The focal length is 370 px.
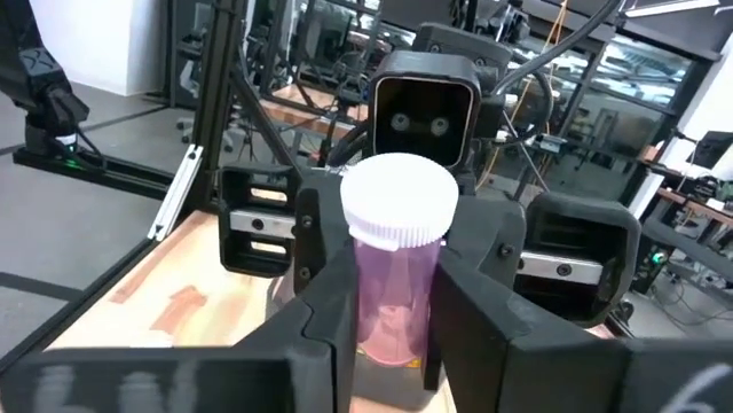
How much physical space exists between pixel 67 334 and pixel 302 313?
0.38 meters

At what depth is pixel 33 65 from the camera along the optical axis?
1.714 feet

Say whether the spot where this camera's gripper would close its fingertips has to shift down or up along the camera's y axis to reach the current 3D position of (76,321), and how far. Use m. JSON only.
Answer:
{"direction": "down", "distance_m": 0.091}

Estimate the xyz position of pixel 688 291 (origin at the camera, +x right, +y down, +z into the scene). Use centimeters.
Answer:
(279.0, 75.2, 318.0)

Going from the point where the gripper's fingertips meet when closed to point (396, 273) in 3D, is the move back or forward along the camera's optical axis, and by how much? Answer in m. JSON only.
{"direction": "back", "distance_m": 0.020}

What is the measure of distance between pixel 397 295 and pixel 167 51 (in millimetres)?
4921

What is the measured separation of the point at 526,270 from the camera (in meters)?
0.17

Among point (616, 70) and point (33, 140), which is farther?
point (616, 70)

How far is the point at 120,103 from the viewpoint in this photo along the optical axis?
368.7 centimetres

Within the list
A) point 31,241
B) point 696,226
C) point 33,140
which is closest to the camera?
point 33,140

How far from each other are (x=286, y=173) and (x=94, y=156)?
1.947 ft

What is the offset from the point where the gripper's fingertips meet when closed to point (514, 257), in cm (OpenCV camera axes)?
(4.8, 0.2, 3.6)

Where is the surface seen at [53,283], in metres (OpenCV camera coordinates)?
(-1.286, 0.329, 1.529)

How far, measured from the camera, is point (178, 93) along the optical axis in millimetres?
4100

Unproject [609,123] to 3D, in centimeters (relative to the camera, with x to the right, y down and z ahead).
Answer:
(307.8, -101.4, 464.8)

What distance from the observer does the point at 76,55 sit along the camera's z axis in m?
3.57

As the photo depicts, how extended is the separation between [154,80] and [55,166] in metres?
4.26

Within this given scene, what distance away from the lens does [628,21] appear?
14.264 feet

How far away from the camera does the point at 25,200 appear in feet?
6.53

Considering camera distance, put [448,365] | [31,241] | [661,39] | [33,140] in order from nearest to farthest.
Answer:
1. [448,365]
2. [33,140]
3. [31,241]
4. [661,39]

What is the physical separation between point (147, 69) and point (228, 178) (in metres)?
4.67

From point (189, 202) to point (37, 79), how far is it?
0.866ft

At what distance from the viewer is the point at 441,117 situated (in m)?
0.17

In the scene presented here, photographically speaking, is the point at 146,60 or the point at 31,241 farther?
the point at 146,60

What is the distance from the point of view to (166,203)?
516 millimetres

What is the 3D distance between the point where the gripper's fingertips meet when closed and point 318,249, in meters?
0.05

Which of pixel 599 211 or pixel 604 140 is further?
pixel 604 140
